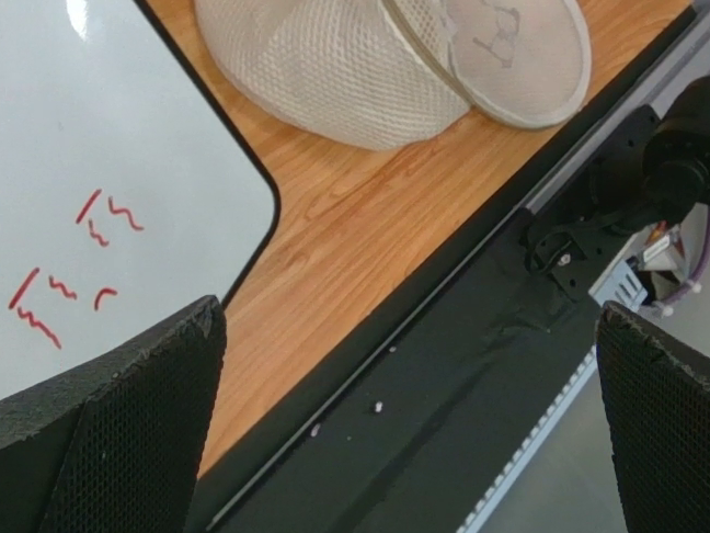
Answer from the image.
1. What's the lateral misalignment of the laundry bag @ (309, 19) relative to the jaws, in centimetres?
left: 5.9 cm
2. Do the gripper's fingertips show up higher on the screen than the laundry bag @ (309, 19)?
no
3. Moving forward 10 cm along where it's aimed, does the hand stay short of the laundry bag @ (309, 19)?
yes
